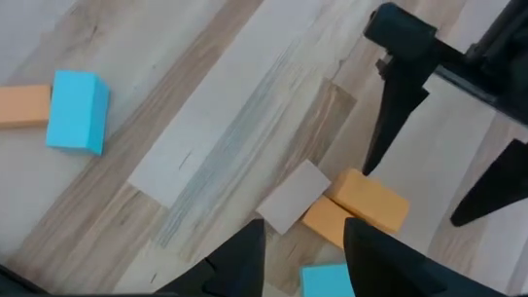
Operator: If this photo were printed on thin paper and held up to a light, would the orange-tan block @ column 3, row 107 look to the left or right of the orange block @ column 325, row 217 when seen from the back?
Robot: right
Operator: In a horizontally flipped copy of this image, which side of the orange block @ column 325, row 217 would the light blue block @ column 79, row 107 be on, left or right?
Robot: right
Operator: When laying out callouts, which side of the light blue block @ column 79, row 107, right or left, is farther from the gripper?
Robot: left
